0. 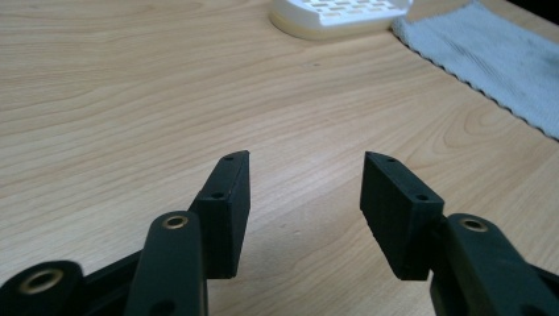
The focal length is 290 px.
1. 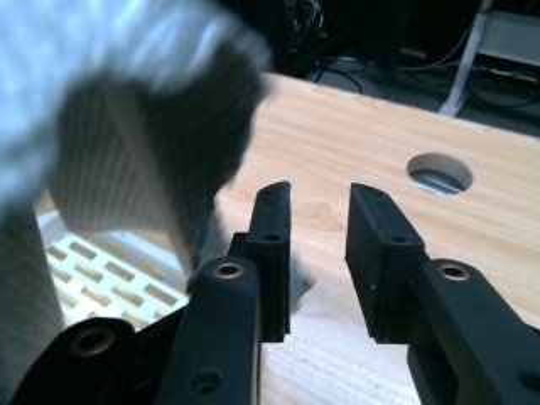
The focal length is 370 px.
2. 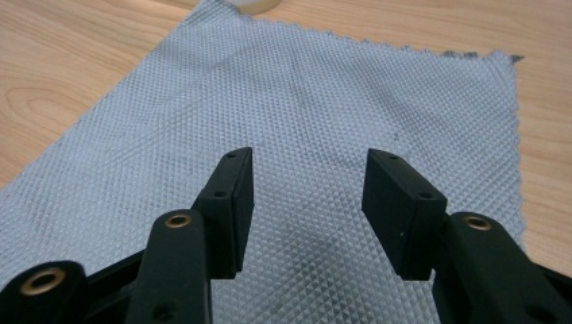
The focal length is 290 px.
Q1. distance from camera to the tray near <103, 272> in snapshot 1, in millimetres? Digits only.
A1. 217

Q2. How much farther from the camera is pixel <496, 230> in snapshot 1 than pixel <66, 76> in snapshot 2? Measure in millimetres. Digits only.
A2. 38

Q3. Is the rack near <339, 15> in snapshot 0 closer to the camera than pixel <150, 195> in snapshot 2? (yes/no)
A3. No

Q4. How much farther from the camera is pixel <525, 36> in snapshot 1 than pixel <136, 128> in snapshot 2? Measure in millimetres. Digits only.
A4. 1005

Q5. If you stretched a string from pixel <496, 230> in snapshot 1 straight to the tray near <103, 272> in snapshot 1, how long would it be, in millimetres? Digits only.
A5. 250

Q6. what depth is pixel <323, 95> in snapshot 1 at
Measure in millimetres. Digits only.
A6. 373

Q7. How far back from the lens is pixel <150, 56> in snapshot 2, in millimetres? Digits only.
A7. 206

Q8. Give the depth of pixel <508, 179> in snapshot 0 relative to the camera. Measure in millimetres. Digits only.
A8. 189

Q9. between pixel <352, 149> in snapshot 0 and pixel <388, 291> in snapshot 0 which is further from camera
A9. pixel <352, 149> in snapshot 0

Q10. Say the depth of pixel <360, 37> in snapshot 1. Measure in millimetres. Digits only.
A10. 1698

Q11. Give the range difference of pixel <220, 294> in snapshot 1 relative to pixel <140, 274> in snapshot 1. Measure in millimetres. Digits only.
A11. -149

